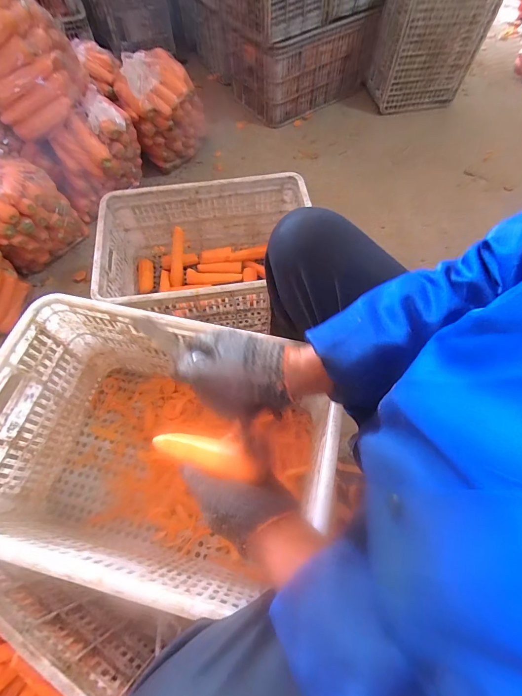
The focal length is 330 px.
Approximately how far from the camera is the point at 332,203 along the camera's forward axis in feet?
4.747

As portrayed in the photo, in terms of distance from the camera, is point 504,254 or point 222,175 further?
point 222,175

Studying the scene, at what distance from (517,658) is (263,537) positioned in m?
0.197

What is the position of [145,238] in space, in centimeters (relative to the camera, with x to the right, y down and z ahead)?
(-35.5, -33.5, 102.5)

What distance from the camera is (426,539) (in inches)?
8.40

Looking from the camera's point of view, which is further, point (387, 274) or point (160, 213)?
point (160, 213)

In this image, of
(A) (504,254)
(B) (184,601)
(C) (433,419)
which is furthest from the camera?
(B) (184,601)

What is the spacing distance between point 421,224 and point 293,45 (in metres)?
0.812

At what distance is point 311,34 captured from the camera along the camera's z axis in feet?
4.186

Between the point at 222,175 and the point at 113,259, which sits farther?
the point at 222,175

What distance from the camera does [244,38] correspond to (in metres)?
1.394

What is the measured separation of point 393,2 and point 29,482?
1966 mm

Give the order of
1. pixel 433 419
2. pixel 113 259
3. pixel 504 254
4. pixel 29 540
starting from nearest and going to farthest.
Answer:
1. pixel 433 419
2. pixel 504 254
3. pixel 29 540
4. pixel 113 259

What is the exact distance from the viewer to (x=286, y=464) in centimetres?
74.9

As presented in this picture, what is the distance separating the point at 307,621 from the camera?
26.5cm

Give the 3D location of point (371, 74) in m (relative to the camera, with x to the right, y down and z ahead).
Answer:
(0.466, -1.149, 1.406)

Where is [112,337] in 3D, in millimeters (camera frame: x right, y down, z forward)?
(-333, -24, 751)

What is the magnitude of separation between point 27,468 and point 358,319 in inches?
29.61

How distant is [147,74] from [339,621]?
1477 millimetres

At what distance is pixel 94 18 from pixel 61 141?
113.7cm

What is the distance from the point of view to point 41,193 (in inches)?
38.27

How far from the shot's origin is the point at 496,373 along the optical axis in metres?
0.200

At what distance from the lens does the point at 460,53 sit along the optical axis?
4.206ft
